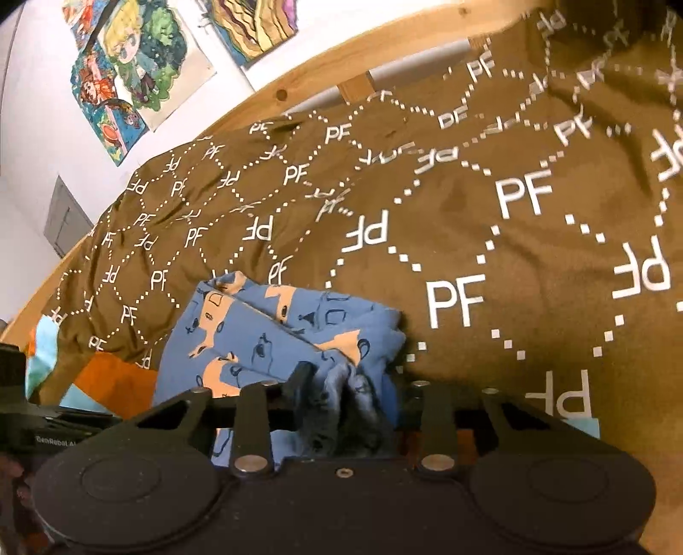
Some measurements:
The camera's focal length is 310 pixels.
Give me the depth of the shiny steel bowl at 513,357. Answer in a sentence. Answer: No shiny steel bowl in view, so I can't say.
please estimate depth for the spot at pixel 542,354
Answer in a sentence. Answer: The distance from the camera to the spot at pixel 542,354 is 12.3 cm.
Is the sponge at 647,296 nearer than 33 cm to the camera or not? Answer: I don't see the sponge anywhere in the frame.
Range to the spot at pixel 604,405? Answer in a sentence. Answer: From the viewpoint of this photo, the spot at pixel 604,405 is 9.1 cm away.
